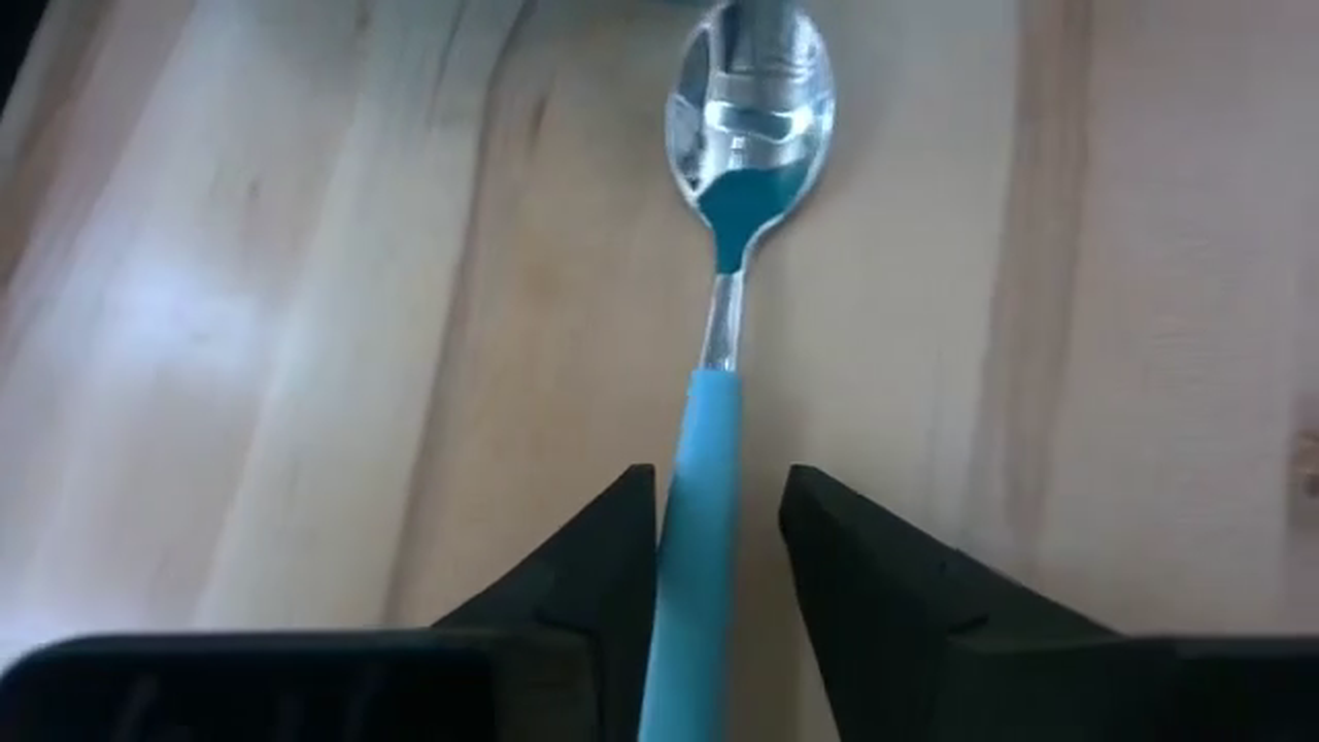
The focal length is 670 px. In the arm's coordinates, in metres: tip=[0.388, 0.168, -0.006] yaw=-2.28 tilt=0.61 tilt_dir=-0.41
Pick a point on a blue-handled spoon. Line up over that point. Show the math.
Blue-handled spoon: pixel (726, 310)
Going straight down, the gripper lands at: (727, 493)
Gap right in the image ~ 0.001 m
Gap up in the image ~ 0.030 m
Image right, in the arm's axes = (cos(yaw), sin(yaw)) = (cos(-2.28), sin(-2.28)) = (-0.651, -0.759)
Image up, in the arm's axes = (-sin(yaw), cos(yaw)) = (0.759, -0.651)
Move = gap right * image right + gap up * image up = 0.001 * (-0.651, -0.759) + 0.030 * (0.759, -0.651) = (0.022, -0.020) m
New position = tip + move = (0.388, 0.168) + (0.022, -0.020) = (0.410, 0.148) m
Distance to move = sqrt(0.022**2 + (-0.020)**2) = 0.030 m
Lined up before the move (within 0.02 m)? 0.030 >= 0.02, so no
